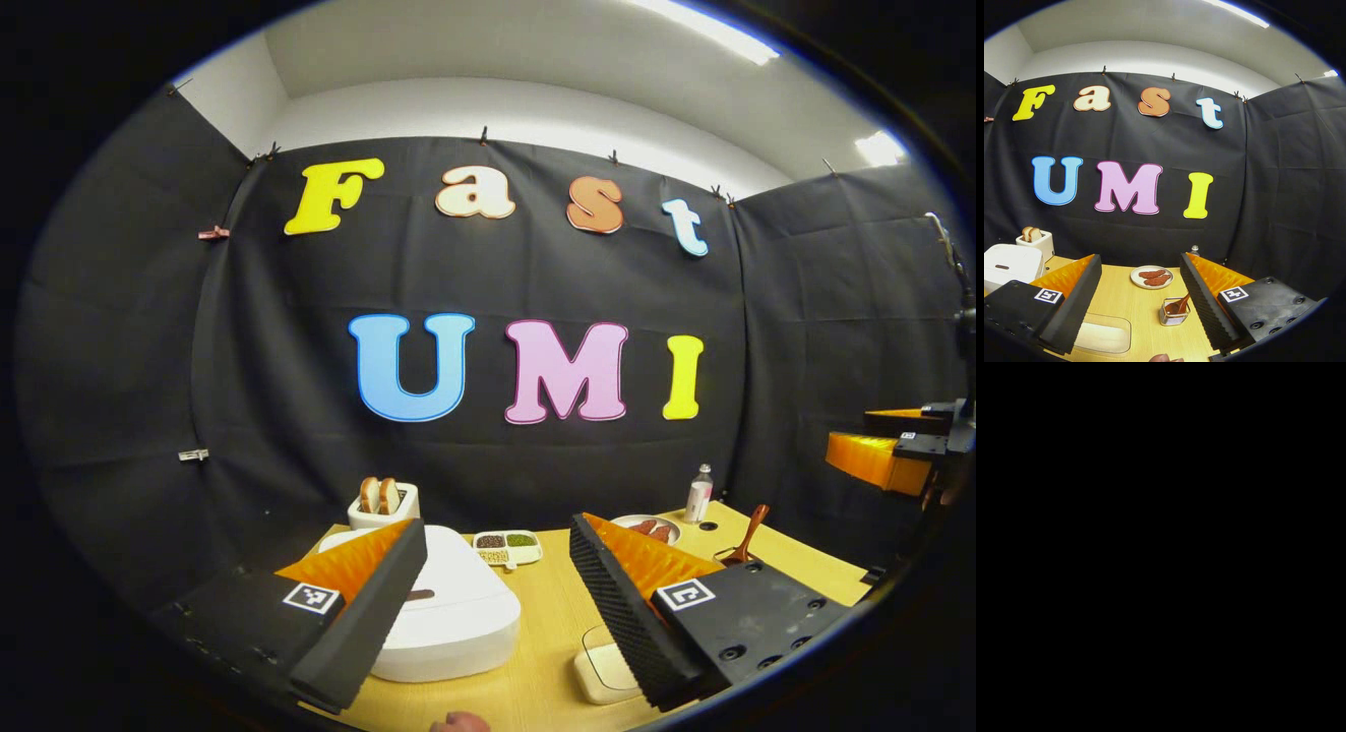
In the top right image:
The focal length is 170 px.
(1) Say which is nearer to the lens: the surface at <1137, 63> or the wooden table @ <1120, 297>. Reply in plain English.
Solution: The wooden table @ <1120, 297> is closer to the camera.
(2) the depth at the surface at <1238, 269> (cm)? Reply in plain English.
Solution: I'd say 86.7 centimetres.
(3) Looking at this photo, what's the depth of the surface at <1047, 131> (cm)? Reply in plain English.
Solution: 72.4 centimetres or so.
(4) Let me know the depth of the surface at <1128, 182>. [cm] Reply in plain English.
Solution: It's roughly 88.1 centimetres from the lens.
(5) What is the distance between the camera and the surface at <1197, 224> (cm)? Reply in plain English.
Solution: Estimated at 96.2 centimetres.
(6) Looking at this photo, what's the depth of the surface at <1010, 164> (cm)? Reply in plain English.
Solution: Close to 60.3 centimetres.
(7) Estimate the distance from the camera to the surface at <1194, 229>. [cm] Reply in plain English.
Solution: It's roughly 95.5 centimetres from the lens.
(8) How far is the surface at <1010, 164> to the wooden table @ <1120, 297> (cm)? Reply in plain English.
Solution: roughly 97.9 centimetres
